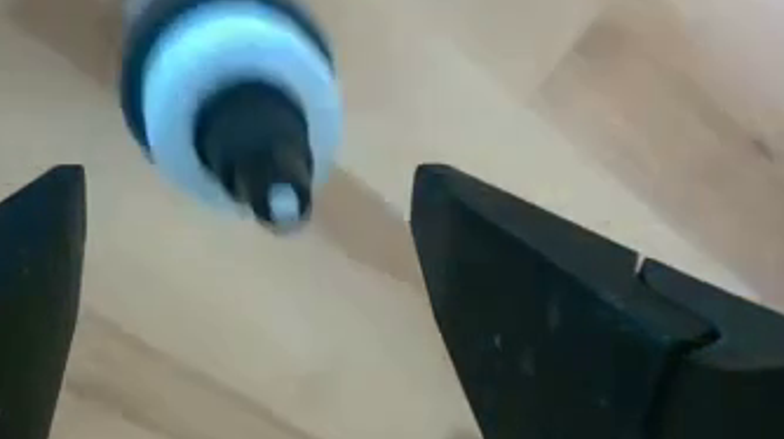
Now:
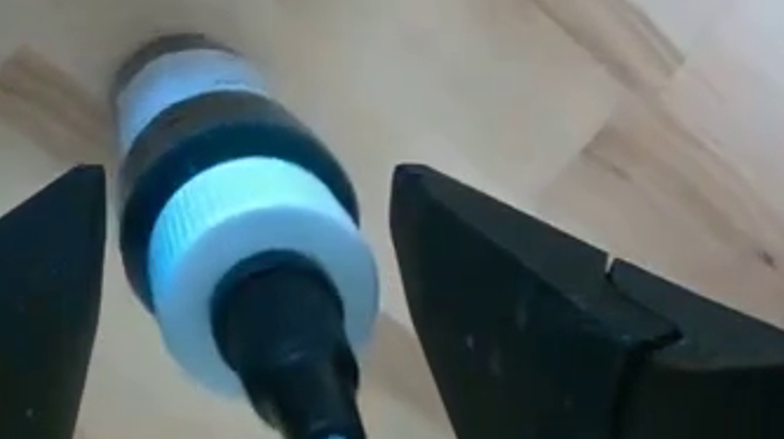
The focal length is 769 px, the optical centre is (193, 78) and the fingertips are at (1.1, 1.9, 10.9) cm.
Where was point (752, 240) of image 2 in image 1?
[746, 130]
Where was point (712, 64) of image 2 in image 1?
out of view
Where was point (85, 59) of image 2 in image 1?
out of view
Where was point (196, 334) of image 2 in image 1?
[180, 152]
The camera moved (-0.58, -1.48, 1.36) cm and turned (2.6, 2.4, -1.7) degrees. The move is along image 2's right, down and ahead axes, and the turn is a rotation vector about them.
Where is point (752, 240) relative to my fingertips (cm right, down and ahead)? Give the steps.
In image 1: (746, 130)
Lens distortion: small
Without the rotation = (746, 130) rotated by (-2.6, -2.4, 1.7) degrees = (699, 179)
Shift in y = 179 - 240 = -61 px
Pixels from centre = 179 - 78 = 101 px
Depth = (focal length × move down - pixels from centre × move ahead) / shift = (769 × (-1.48) - 101 × 1.36) / (-61) = (-1138.12 - 137.36) / (-61) = -1275.48 / (-61) = 20.9 cm
Right of the camera ≈ 15.4 cm
Down from the camera ≈ 4.5 cm
Offset = (right, down, depth) - fingertips = (15.4, 4.5, 20.9) - (1.1, 1.9, 10.9) = (14.3, 2.6, 10.0) cm
Between the fingers? no
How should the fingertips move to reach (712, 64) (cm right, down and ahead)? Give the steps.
In image 1: out of view, so can't triangulate
Estimated depth ≈ 19.7 cm
Right of the camera ≈ 13.5 cm
Down from the camera ≈ -0.4 cm
Offset = (right, down, depth) - fingertips = (13.5, -0.4, 19.7) - (1.1, 1.9, 10.9) = (12.4, -2.3, 8.8) cm
Between the fingers? no
